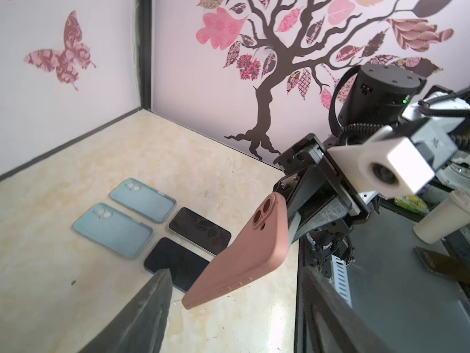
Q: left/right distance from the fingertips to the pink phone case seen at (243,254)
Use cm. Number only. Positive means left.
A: -0.8
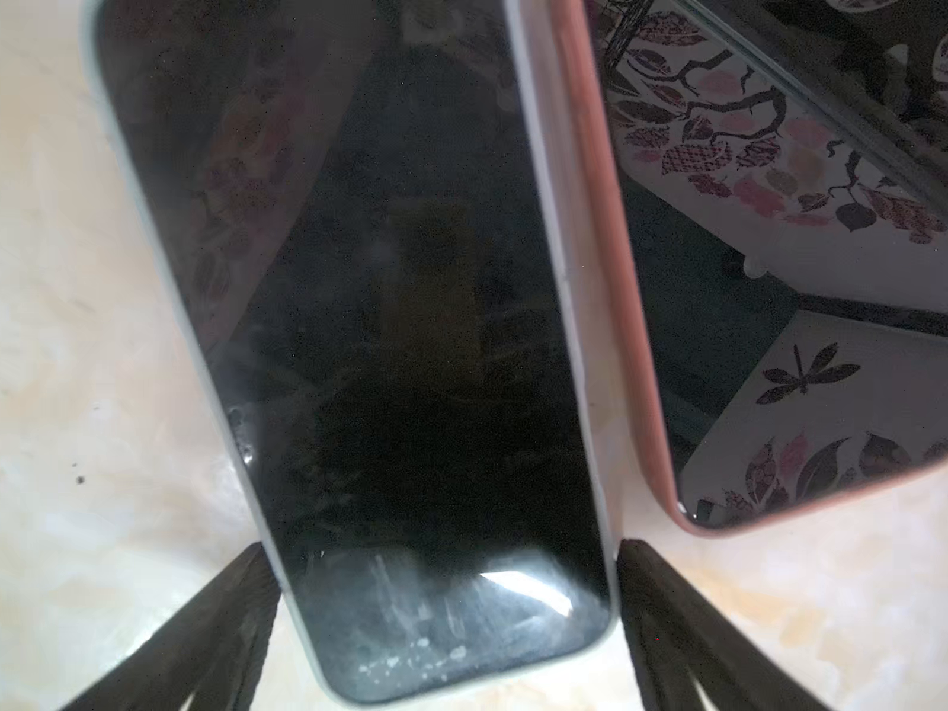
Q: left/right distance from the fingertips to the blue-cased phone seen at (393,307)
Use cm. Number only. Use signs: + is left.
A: 0.9
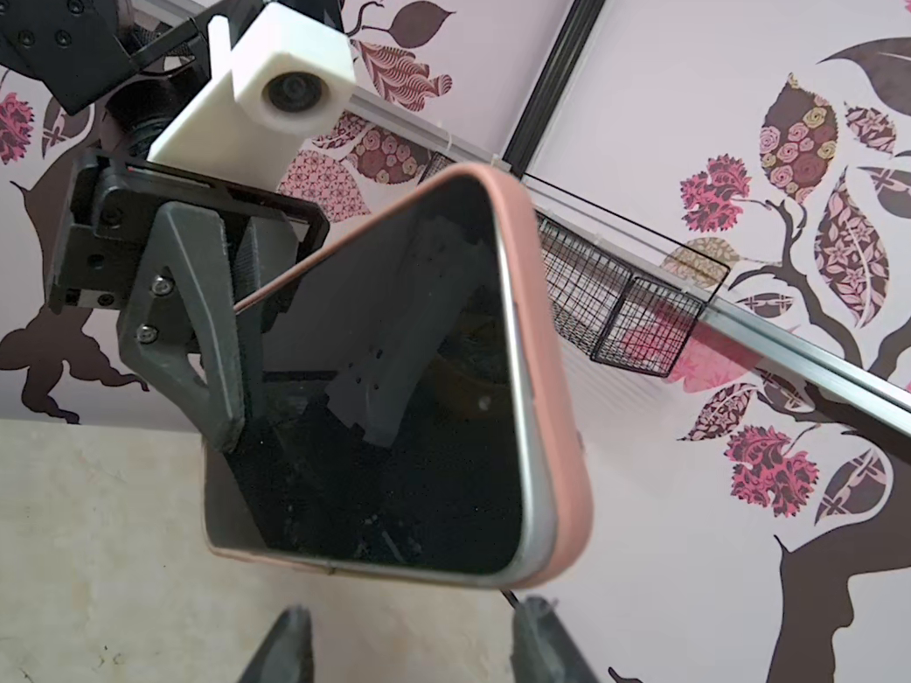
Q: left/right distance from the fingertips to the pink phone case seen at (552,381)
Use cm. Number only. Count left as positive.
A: -2.2
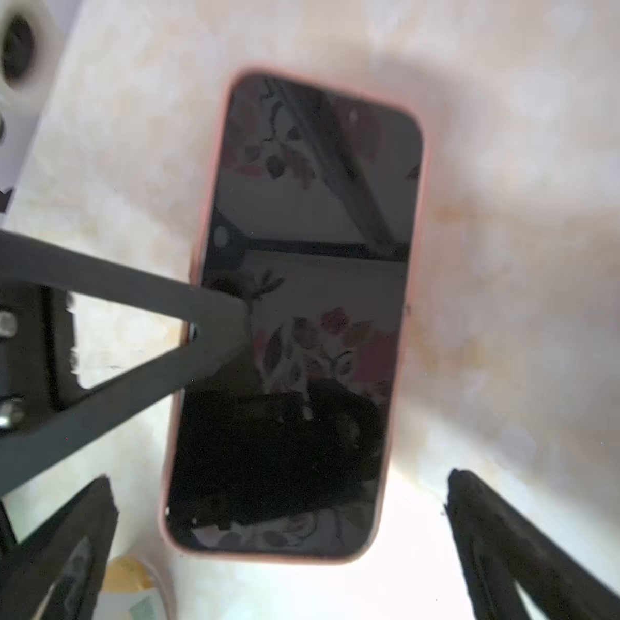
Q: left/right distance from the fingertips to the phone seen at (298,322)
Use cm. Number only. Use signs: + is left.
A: -0.4
